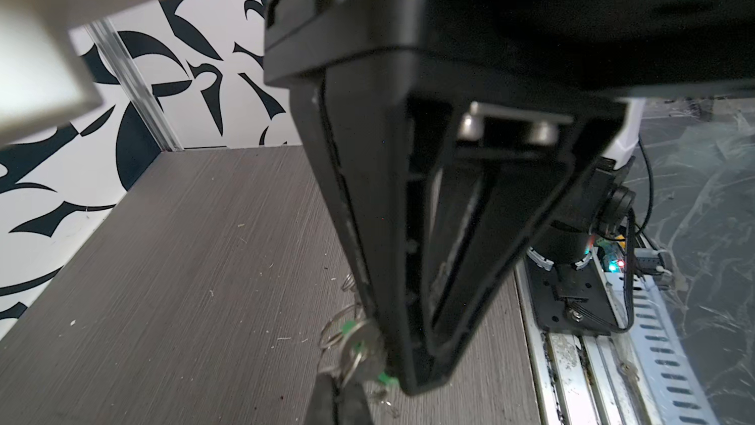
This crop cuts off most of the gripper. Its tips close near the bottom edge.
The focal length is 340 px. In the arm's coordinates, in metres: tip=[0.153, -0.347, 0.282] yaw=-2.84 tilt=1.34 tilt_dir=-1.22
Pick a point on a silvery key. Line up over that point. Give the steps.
Silvery key: pixel (364, 333)
Going straight down, the gripper lands at: (332, 397)
Error right in the picture ~ 0.012 m
Error up in the picture ~ 0.006 m
Picture right, in the arm's axes = (cos(yaw), sin(yaw)) = (cos(-2.84), sin(-2.84)) = (-0.955, -0.297)
Picture up, in the arm's axes = (-sin(yaw), cos(yaw)) = (0.297, -0.955)
Move = error right * picture right + error up * picture up = 0.012 * (-0.955, -0.297) + 0.006 * (0.297, -0.955) = (-0.010, -0.009) m
Goal = tip + move = (0.153, -0.347) + (-0.010, -0.009) = (0.143, -0.356) m
Distance to move = sqrt((-0.010)**2 + (-0.009)**2) = 0.013 m
Lined up to begin with (within 0.02 m)? 0.013 < 0.02, so yes
